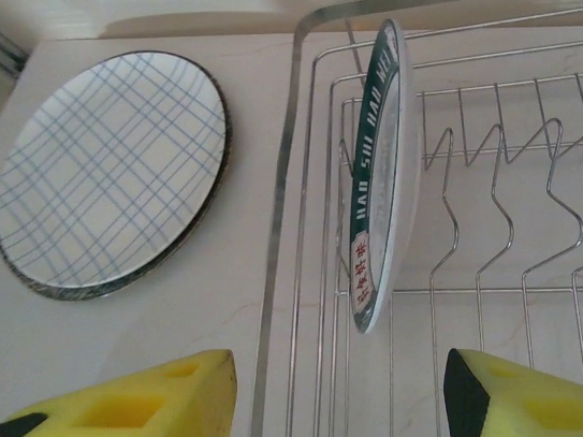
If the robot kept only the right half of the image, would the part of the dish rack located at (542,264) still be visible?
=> yes
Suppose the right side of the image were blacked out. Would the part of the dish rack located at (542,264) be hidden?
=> yes
